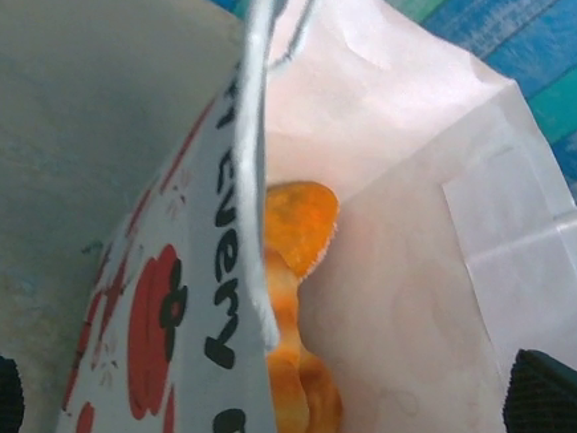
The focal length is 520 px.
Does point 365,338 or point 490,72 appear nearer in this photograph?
point 490,72

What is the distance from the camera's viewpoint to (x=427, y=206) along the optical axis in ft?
0.855

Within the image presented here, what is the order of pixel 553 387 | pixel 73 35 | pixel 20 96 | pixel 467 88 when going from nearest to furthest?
pixel 553 387, pixel 467 88, pixel 20 96, pixel 73 35

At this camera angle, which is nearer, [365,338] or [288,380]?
[288,380]

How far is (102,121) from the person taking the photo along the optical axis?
41.6 centimetres

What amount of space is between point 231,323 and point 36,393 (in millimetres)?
246

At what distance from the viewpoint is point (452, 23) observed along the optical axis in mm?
600

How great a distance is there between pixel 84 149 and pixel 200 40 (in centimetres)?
19.9

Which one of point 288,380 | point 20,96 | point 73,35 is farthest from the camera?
point 73,35

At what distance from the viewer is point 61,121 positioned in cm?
39.4

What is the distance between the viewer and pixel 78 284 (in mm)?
348

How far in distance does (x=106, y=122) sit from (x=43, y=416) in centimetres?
22.7

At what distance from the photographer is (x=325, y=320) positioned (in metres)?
0.300

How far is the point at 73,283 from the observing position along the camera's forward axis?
0.346 m

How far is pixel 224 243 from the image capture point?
0.439ft

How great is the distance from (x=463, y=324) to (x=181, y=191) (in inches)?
5.28

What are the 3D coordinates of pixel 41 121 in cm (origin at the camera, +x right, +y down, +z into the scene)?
(-18.9, -7.3, 38.4)

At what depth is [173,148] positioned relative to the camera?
0.447m

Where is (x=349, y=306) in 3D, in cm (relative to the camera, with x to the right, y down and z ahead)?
(3.3, 4.9, 28.7)

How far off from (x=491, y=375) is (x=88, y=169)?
0.311 metres

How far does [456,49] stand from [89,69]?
32.6 cm

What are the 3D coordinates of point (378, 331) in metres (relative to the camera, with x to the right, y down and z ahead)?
(0.045, 0.058, 0.266)
